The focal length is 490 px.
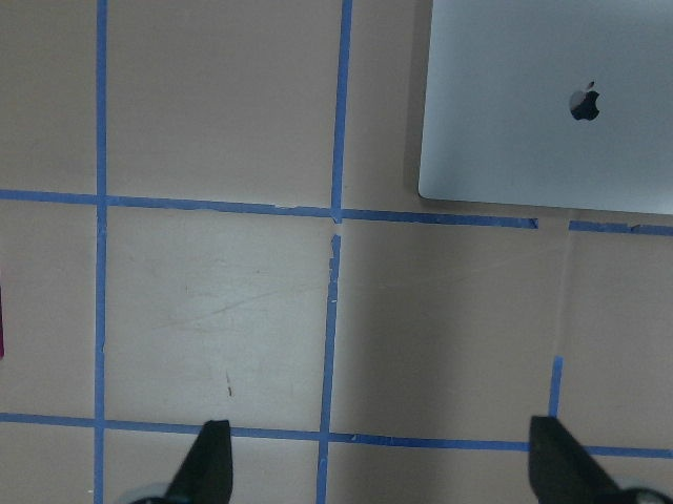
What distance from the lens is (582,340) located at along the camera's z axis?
0.508 metres

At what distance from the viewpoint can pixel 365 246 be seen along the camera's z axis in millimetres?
499

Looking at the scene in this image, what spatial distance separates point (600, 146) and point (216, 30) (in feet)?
1.292

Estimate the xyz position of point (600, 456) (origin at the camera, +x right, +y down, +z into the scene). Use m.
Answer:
(0.280, 0.217, 0.521)

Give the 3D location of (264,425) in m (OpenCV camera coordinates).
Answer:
(-0.080, 0.183, 0.520)

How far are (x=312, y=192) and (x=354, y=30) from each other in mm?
163

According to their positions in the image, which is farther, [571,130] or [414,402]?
[414,402]

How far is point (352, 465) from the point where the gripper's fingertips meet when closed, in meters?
0.402

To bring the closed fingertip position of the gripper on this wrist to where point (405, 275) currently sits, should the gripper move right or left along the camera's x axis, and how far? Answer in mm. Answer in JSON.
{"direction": "right", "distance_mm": 56}

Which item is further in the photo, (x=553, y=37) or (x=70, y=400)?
(x=70, y=400)

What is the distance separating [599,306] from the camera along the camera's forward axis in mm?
504

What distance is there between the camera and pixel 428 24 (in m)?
0.475

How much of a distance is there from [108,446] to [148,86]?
0.381 meters

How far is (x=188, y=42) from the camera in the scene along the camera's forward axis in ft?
1.573

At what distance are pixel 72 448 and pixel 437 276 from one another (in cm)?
43.3

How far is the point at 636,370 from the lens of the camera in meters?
0.511

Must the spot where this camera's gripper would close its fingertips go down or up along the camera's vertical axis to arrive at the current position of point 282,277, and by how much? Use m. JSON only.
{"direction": "up", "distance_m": 0.033}

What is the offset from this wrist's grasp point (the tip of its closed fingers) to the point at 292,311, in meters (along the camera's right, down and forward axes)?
(-0.061, 0.002, 0.347)

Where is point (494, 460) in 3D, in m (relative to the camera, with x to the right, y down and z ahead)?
(0.166, 0.222, 0.522)

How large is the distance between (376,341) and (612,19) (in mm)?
389

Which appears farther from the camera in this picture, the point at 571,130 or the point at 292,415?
the point at 292,415

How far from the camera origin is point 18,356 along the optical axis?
51.4 centimetres

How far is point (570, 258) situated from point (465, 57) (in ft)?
0.748

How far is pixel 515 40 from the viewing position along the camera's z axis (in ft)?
1.532

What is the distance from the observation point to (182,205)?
49.6cm
